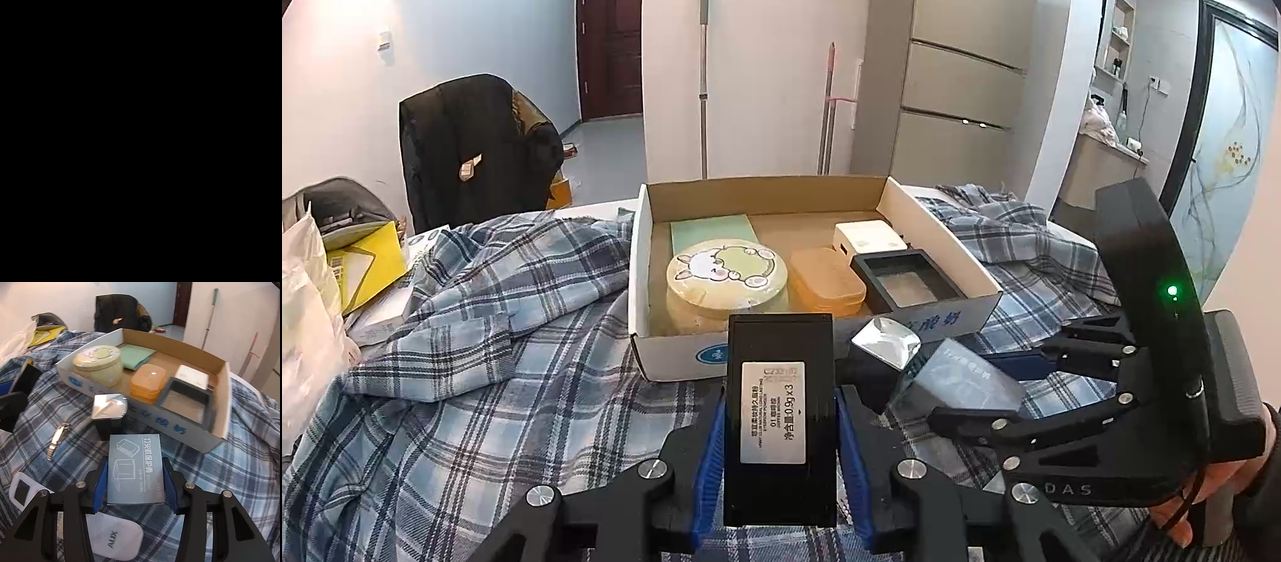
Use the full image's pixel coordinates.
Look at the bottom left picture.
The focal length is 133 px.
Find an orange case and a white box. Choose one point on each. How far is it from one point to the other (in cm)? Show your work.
Orange case: pixel (148, 381), depth ≈ 16.6 cm
White box: pixel (193, 377), depth ≈ 17.4 cm
Difference across the image ≈ 7.2 cm
Depth difference = 17.4 - 16.6 = 0.8 cm
Distance = √(difference across the image² + depth difference²) = √(7.2² + 0.8²) = 7.2 cm
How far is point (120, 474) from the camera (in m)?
0.10
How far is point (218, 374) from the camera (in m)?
0.20
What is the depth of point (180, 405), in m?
0.17
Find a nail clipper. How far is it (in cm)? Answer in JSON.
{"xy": [56, 439], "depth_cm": 13.7}
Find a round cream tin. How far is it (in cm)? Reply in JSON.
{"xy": [98, 365], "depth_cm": 14.4}
